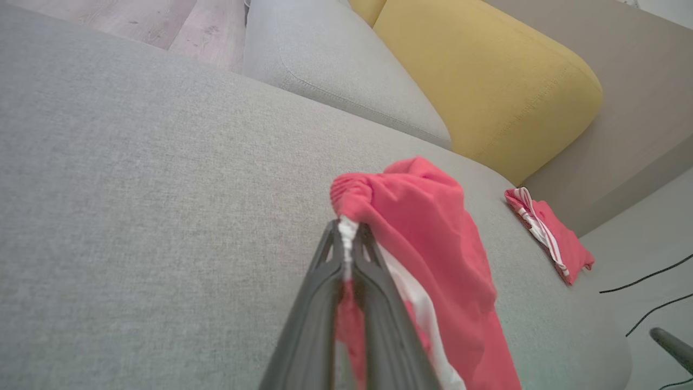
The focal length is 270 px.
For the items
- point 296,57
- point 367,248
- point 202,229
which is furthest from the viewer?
point 296,57

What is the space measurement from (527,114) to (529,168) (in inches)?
9.16

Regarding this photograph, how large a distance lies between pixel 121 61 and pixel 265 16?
678 millimetres

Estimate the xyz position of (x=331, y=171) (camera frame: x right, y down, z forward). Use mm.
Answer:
(-16, -37, 282)

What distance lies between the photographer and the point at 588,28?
0.815 meters

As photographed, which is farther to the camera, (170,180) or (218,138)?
(218,138)

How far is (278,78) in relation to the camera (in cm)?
54.4

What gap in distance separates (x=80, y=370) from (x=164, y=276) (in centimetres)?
5.4

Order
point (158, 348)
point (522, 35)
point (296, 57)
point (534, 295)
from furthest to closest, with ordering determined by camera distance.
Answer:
point (522, 35)
point (296, 57)
point (534, 295)
point (158, 348)

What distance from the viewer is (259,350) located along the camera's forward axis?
15.3 centimetres

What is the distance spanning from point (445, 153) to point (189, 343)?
0.523 m

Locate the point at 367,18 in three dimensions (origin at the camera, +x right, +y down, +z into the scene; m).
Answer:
(0.119, -1.091, 1.502)

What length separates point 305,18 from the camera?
29.93 inches

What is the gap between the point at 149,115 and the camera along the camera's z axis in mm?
218

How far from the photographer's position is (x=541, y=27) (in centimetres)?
94.8

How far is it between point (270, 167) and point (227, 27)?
1505 millimetres

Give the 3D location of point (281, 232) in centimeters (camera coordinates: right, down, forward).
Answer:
(-5.1, 2.0, 20.6)

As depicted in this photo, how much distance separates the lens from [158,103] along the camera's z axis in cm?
23.3

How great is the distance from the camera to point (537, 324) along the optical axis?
0.311 meters

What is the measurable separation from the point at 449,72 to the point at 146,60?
905 mm

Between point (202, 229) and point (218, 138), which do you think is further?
point (218, 138)

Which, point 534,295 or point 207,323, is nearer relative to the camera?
point 207,323

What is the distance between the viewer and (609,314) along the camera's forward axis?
17.88 inches
